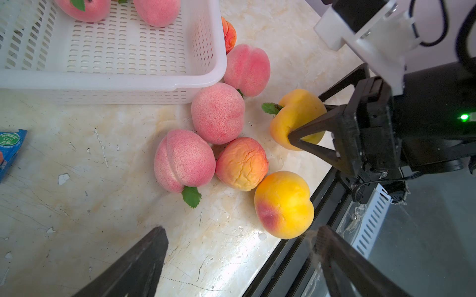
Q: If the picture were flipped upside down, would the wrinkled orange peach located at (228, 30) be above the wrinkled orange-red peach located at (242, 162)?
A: No
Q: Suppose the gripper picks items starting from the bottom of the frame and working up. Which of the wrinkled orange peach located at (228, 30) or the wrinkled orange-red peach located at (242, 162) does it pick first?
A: The wrinkled orange-red peach
